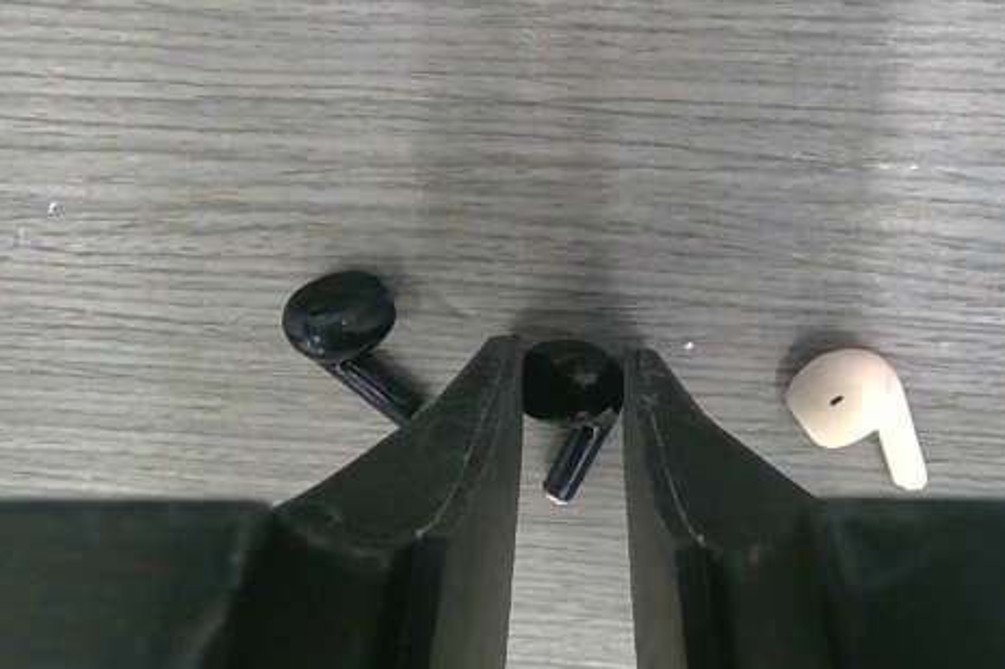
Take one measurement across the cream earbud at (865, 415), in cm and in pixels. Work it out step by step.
Actual size: about 1.5 cm
Endpoints: (851, 445), (891, 366)
Apparent size = sqrt((891 - 851)^2 + (445 - 366)^2) = 89 px
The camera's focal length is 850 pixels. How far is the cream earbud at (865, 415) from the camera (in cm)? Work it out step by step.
Distance from the camera = focal length * actual size / apparent size = 850 * 1.5 / 89 = 14.3 cm
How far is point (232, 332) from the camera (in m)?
0.15
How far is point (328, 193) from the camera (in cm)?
14.7
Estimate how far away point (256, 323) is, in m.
0.15
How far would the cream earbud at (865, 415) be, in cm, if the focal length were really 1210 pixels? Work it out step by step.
Distance from the camera = focal length * actual size / apparent size = 1210 * 1.5 / 89 = 20.4 cm
